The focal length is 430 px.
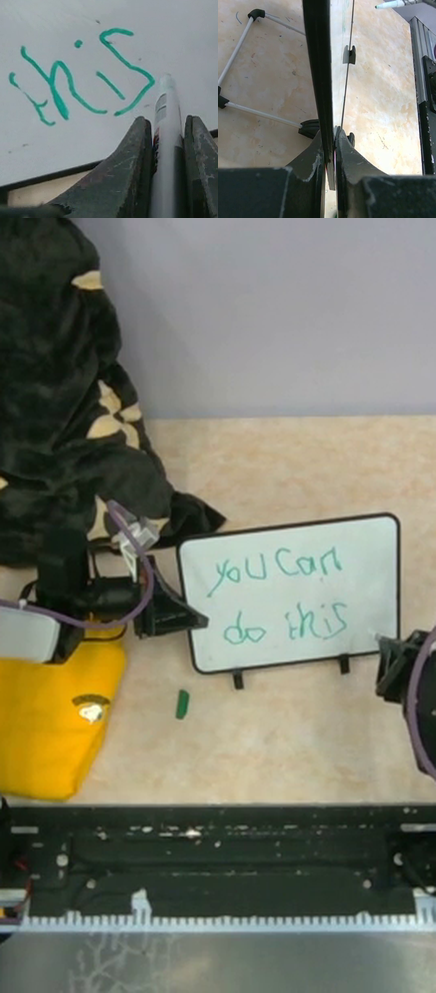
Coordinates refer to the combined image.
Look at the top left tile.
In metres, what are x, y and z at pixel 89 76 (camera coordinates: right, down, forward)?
(-0.010, -0.020, 0.263)

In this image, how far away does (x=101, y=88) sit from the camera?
26.6cm

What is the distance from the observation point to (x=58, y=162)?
0.307 metres

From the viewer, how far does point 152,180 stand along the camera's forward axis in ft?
0.366

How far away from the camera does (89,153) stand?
296 millimetres

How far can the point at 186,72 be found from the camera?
0.813 feet

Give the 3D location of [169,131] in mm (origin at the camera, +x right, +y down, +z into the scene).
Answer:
(20, 7, 138)

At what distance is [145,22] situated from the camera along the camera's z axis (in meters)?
0.236

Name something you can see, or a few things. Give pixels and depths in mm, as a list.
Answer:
- marker [166, 172]: 112 mm

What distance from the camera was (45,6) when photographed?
9.63 inches

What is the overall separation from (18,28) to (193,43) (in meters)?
0.101

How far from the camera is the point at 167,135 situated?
136 mm

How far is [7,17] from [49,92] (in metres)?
0.052
